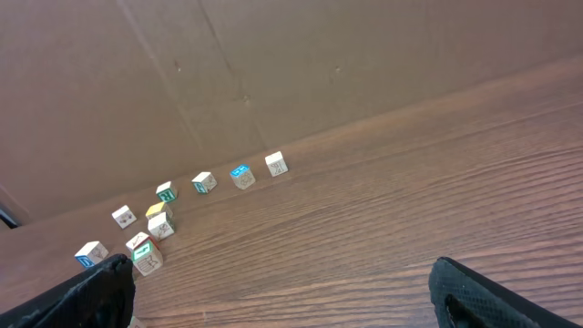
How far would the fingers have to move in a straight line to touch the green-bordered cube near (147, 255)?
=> Something like 383 mm.
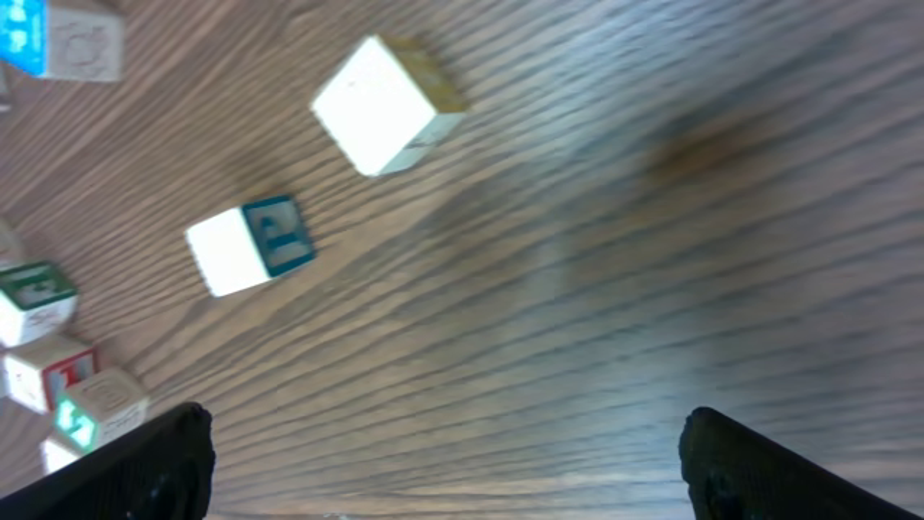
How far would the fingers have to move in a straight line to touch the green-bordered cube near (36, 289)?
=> Something like 283 mm.
